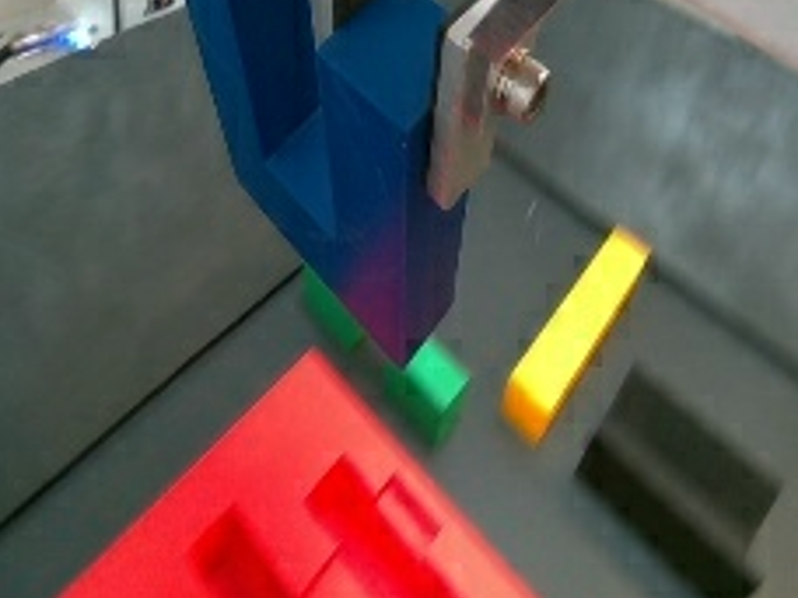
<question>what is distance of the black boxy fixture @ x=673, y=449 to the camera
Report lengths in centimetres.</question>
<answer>The black boxy fixture @ x=673, y=449 lies at roughly 44.0 cm from the camera.</answer>
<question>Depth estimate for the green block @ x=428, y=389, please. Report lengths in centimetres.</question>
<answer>From where the picture was taken, the green block @ x=428, y=389 is about 41.8 cm away.</answer>
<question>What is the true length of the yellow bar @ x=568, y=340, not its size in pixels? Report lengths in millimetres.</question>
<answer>Judging from the image, the yellow bar @ x=568, y=340 is about 208 mm long.</answer>
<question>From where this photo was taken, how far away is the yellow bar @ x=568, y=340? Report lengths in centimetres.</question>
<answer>Along the camera's viewing axis, the yellow bar @ x=568, y=340 is 46.7 cm out.</answer>
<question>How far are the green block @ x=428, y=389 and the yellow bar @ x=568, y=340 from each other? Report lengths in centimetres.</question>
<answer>The distance separating the green block @ x=428, y=389 and the yellow bar @ x=568, y=340 is roughly 13.6 cm.</answer>
